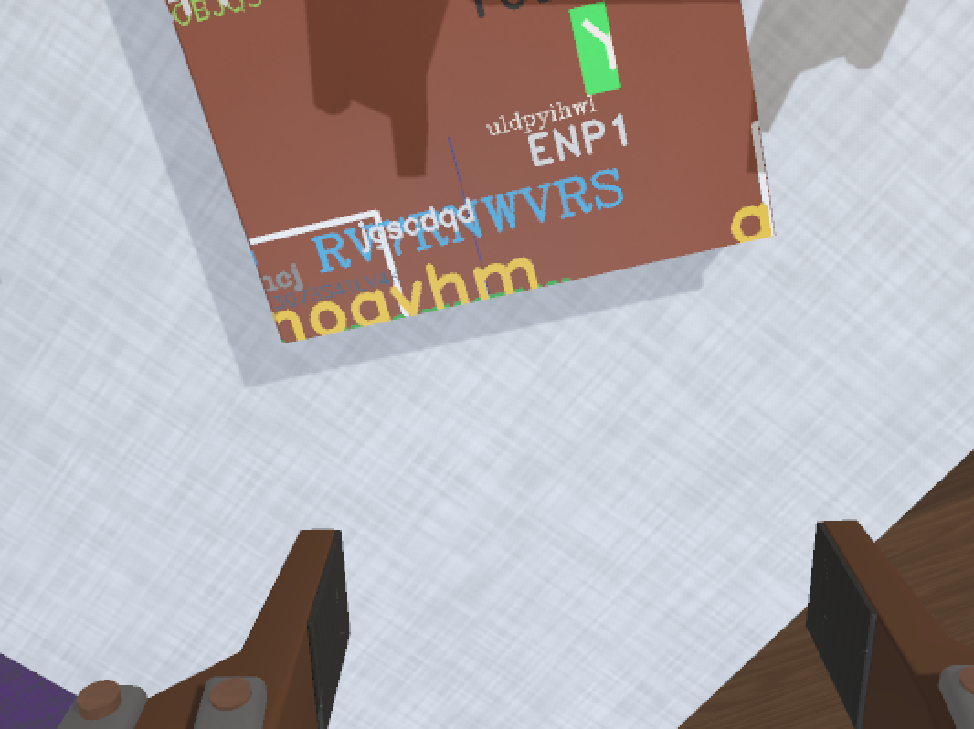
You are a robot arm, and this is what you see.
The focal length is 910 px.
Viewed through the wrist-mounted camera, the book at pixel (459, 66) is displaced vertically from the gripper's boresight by 69 mm up.
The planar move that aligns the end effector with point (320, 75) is 56 mm left and 67 mm up.
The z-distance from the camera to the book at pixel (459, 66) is 220 mm.
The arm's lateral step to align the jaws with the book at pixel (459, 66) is 22 mm left.
